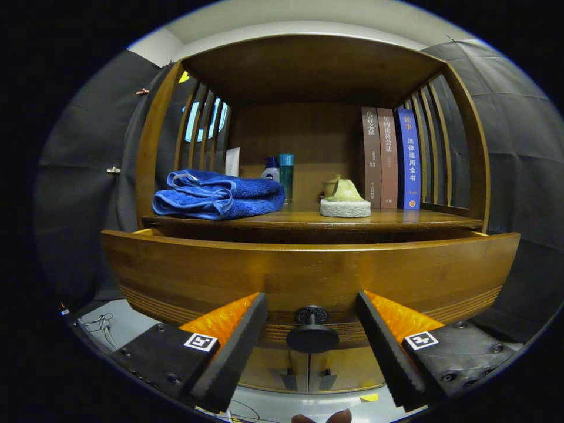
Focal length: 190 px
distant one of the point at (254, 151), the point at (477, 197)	The point at (254, 151).
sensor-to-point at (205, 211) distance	24 cm.
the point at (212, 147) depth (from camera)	47 cm.
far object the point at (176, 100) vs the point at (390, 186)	The point at (176, 100).
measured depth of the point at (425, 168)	34 cm.
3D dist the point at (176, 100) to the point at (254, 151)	91 cm.
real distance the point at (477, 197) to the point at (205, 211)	40 cm.
